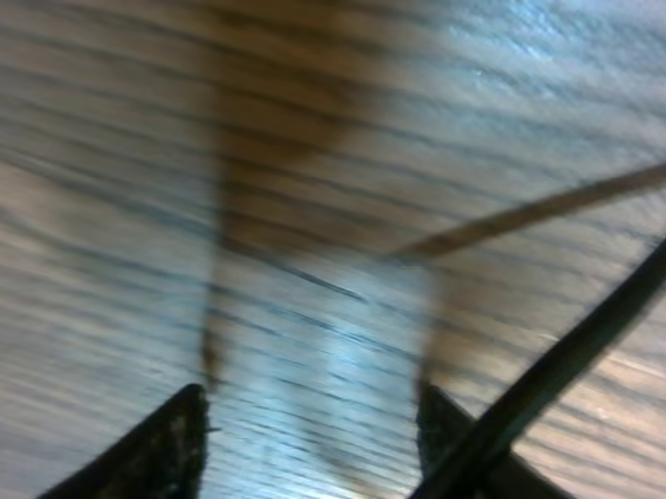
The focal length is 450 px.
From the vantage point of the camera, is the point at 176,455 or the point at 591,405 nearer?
the point at 176,455

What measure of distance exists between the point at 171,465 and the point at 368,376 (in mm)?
44

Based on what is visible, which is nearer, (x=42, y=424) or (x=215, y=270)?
(x=215, y=270)

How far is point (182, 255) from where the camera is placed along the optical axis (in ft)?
0.282

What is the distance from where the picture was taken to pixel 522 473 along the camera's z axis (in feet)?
0.199

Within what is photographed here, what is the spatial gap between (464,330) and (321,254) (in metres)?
0.034

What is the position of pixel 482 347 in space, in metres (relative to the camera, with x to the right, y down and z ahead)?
(0.031, 0.020, 0.095)

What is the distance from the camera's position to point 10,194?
0.265 feet

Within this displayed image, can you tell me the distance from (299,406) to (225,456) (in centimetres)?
2.7

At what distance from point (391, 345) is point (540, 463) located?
5.3cm

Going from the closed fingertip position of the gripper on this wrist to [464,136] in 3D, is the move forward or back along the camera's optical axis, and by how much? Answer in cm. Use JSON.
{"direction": "back", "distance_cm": 2.0}

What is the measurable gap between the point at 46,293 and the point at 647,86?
0.378ft

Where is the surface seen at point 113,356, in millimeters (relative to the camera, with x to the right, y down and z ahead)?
(-49, 24, 98)

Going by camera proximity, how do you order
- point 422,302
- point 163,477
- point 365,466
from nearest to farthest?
point 163,477
point 422,302
point 365,466

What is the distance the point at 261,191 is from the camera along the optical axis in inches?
3.15

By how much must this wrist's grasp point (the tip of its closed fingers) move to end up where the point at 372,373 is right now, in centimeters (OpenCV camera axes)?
(1.3, -0.7, 0.4)

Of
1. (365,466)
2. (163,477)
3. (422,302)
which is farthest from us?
(365,466)

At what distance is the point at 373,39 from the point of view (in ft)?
0.224

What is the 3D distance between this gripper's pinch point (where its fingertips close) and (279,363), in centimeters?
1.2

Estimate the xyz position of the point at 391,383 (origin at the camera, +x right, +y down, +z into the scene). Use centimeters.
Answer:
(1.3, 3.0, 10.0)

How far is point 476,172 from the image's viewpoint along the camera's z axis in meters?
0.078

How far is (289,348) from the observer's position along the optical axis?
9.6 cm

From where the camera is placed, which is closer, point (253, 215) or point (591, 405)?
point (253, 215)

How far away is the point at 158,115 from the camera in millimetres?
74

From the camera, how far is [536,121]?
0.074 m

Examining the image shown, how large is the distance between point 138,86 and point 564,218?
0.250 ft

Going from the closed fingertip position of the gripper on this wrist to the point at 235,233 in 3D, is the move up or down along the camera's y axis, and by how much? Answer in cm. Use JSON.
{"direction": "up", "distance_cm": 3.7}
